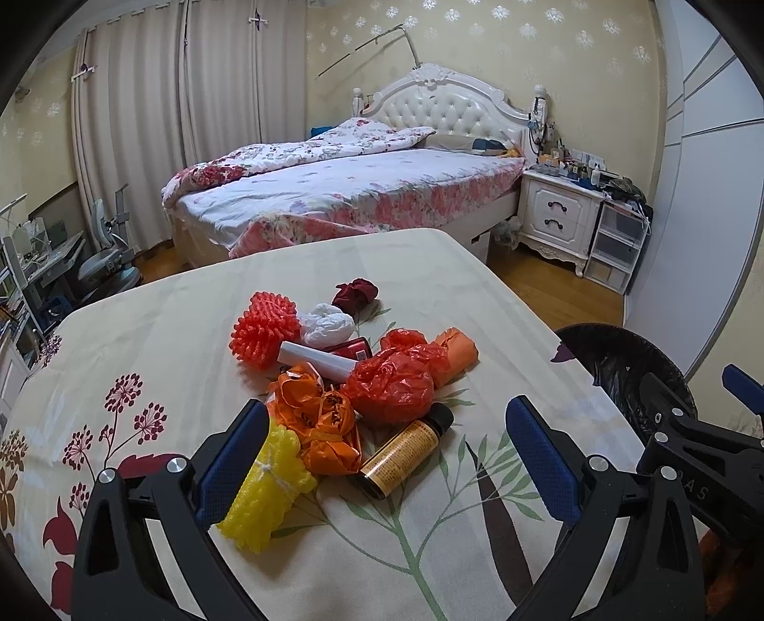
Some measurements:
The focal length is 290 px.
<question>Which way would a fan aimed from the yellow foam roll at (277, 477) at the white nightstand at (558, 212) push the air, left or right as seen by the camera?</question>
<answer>right</answer>
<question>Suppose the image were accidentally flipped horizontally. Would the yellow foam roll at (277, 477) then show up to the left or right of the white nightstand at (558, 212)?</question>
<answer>right</answer>
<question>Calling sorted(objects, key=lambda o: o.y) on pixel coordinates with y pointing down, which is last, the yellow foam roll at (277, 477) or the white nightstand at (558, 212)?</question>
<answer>the yellow foam roll</answer>
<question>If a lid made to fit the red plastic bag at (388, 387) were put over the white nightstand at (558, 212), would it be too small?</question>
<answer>yes</answer>
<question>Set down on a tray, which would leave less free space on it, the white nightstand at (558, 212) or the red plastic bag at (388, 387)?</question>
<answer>the white nightstand</answer>
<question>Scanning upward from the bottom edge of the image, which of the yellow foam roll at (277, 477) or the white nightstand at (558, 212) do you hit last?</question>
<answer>the white nightstand</answer>
